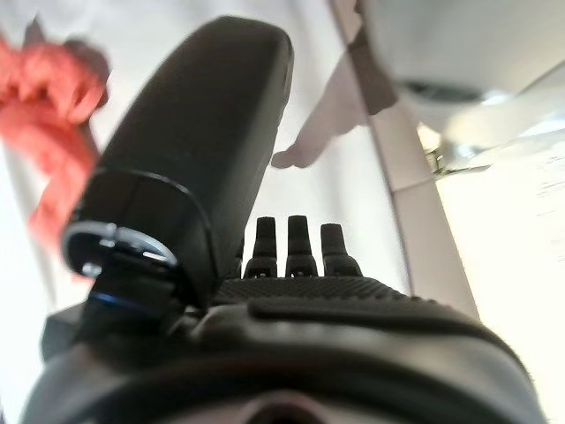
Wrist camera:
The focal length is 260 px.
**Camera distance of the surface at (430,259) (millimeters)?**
404

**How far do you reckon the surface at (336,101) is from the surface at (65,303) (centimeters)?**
47.4

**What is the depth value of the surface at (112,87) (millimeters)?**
330

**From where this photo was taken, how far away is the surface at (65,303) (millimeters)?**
387

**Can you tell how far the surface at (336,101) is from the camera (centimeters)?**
34.7

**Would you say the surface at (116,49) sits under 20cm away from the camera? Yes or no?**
no

